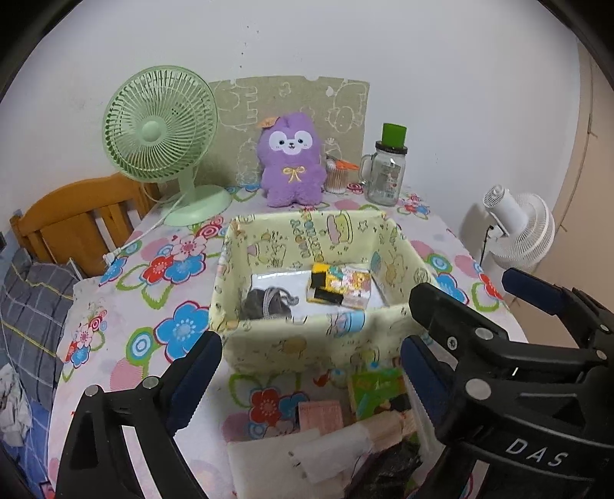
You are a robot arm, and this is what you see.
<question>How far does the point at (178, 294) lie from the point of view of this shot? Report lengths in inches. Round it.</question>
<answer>12 in</answer>
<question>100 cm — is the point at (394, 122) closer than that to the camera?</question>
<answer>Yes</answer>
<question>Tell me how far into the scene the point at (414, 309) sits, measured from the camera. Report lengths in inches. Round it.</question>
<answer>4 in</answer>
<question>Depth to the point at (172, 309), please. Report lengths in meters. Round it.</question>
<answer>0.28 m</answer>
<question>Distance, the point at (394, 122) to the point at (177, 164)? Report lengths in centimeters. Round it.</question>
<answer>51 cm</answer>
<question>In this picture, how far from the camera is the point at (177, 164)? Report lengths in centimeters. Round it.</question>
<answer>33 cm</answer>
